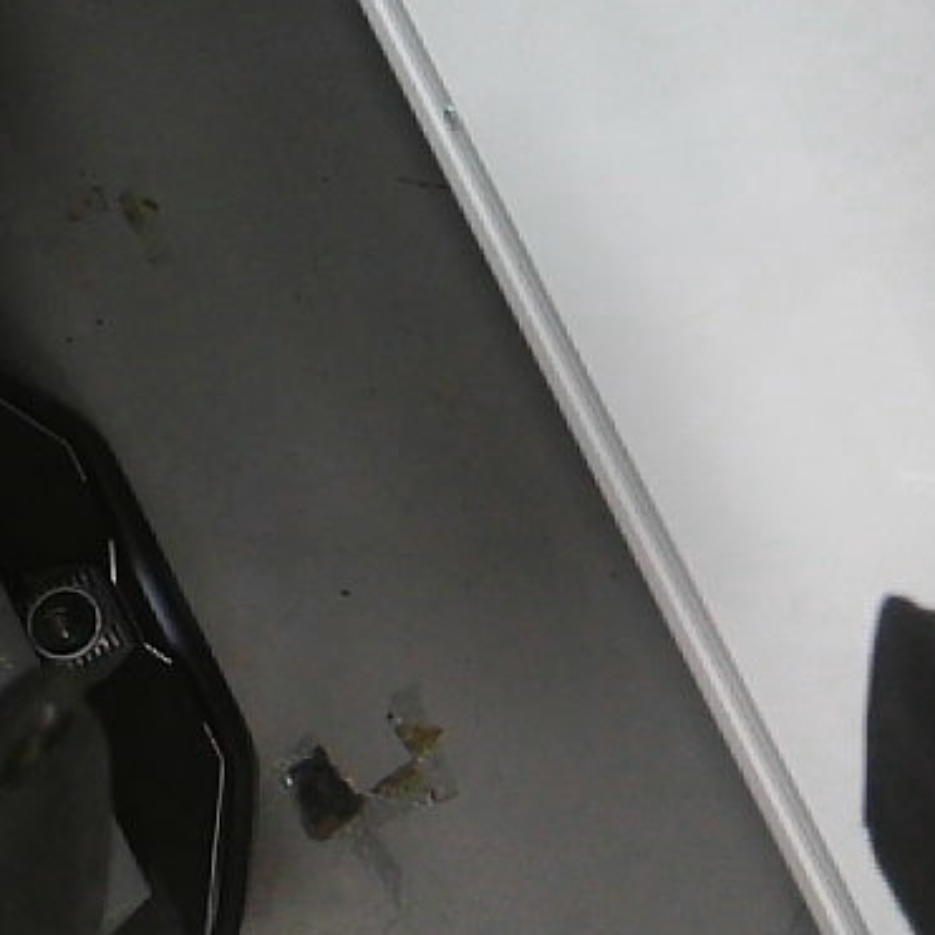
Prompt: How far must the arm move sideways so the gripper is aligned with the whiteboard located at (x=863, y=152), in cm?
Response: Right 9.9 centimeters

Prompt: Along the gripper's forward direction, how far do the fingertips have left to the whiteboard located at (x=863, y=152), in cm?
Response: Approx. 23.6 centimeters

